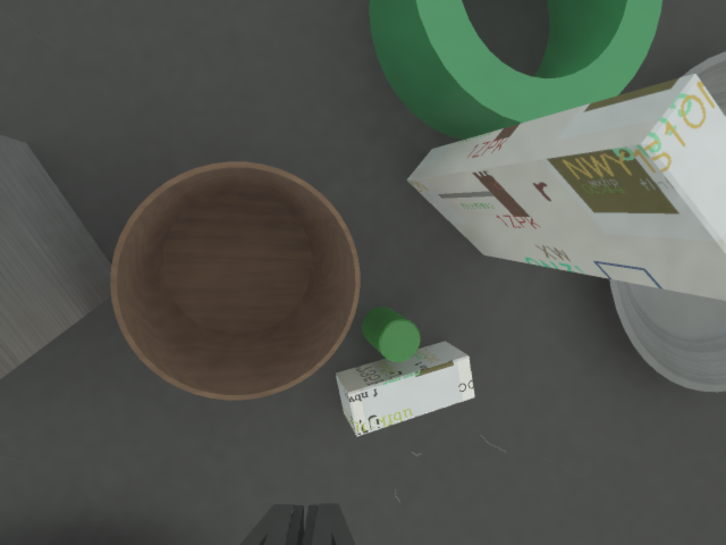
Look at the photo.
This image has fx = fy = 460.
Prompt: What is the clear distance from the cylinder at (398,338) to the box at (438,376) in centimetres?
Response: 0.7

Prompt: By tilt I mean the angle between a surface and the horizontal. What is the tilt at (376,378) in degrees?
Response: 89

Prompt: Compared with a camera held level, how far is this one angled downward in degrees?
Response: 72

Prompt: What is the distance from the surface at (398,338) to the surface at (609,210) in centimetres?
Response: 10.2

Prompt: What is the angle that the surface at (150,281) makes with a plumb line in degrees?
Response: 7

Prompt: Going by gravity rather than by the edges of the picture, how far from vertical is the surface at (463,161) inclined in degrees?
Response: 0

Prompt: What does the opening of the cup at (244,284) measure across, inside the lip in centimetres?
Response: 7.3

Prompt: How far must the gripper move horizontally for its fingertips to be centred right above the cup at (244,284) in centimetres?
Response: 4.6

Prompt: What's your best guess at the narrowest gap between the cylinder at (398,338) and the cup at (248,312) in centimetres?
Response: 2.7

